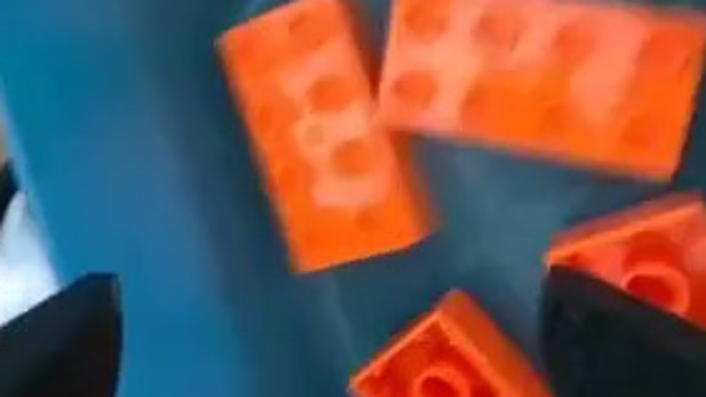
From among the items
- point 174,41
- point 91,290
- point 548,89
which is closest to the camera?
point 91,290

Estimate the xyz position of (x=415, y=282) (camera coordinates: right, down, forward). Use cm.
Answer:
(1.5, 2.2, 21.5)

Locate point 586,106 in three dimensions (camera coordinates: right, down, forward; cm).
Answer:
(4.3, -1.7, 15.9)

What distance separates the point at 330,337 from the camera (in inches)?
8.93

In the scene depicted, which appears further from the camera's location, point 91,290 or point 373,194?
point 373,194

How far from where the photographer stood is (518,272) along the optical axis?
20.6 cm

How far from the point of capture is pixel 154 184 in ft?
0.62

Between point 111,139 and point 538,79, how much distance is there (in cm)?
9.2

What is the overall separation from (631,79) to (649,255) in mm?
36

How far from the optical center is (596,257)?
0.17 m

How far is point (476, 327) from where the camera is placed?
7.79 inches

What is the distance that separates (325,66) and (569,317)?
109 millimetres

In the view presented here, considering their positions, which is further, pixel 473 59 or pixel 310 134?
pixel 310 134

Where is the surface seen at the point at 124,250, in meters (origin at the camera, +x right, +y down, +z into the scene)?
(-0.051, 0.012, 0.178)

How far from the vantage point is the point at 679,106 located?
15.4 cm

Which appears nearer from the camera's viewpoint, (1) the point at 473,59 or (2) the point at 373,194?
(1) the point at 473,59

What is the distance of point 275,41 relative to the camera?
196mm

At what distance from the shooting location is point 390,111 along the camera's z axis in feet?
0.56

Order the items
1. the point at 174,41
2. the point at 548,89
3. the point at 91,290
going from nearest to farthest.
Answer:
the point at 91,290
the point at 548,89
the point at 174,41

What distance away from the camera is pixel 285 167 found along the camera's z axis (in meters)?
0.20

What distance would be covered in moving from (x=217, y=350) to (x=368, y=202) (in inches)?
2.19

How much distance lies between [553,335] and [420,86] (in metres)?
0.08
